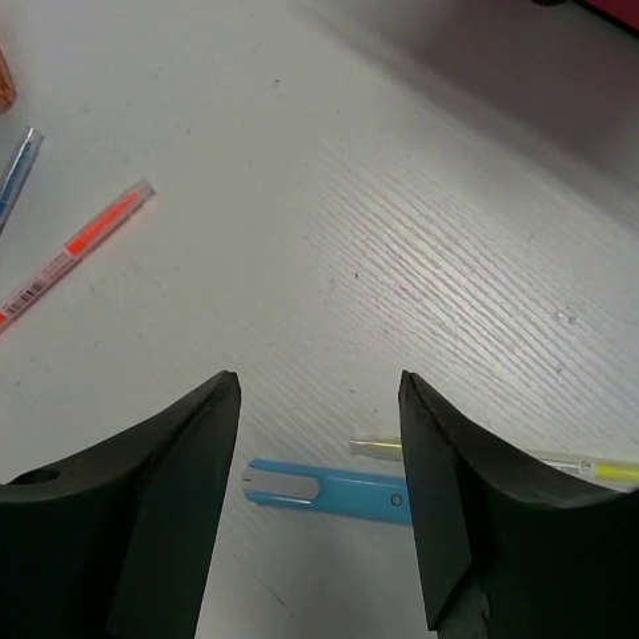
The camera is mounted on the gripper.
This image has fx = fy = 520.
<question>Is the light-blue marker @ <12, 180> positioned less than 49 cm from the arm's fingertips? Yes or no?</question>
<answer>yes</answer>
